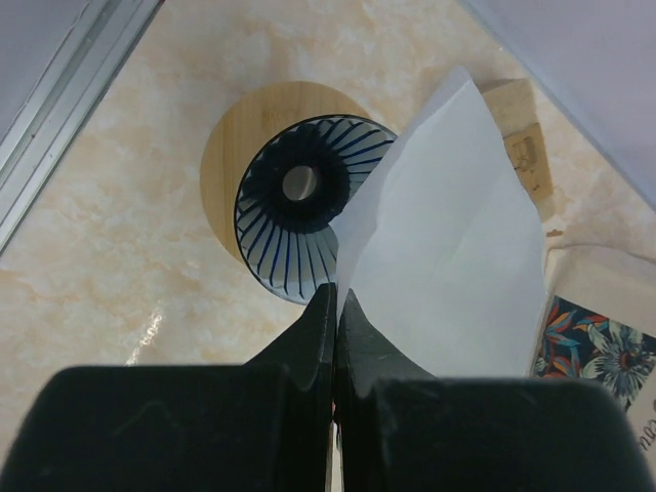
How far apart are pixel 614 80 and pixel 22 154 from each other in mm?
554

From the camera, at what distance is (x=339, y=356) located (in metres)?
0.085

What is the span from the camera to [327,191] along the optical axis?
0.249 metres

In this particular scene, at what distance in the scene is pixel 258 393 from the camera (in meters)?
0.034

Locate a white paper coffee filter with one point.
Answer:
[451,256]

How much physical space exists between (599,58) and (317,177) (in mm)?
334

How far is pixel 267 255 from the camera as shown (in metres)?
0.203

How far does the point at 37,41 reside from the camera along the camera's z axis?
31.1 cm

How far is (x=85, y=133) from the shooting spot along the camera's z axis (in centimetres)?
32.6

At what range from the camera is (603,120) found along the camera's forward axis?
18.23 inches

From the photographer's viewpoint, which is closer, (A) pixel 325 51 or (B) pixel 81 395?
(B) pixel 81 395

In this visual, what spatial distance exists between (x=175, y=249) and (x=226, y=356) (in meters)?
0.118

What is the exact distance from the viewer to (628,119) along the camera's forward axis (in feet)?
1.445

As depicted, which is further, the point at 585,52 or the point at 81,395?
the point at 585,52

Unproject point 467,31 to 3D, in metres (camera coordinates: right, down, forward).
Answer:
(0.139, -0.222, 0.410)

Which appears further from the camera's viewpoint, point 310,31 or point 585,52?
point 585,52

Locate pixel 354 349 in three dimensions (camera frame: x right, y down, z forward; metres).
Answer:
(0.005, 0.022, 0.087)

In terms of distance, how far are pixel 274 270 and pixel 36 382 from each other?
0.297 m

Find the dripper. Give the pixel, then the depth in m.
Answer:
(297, 210), 0.248 m
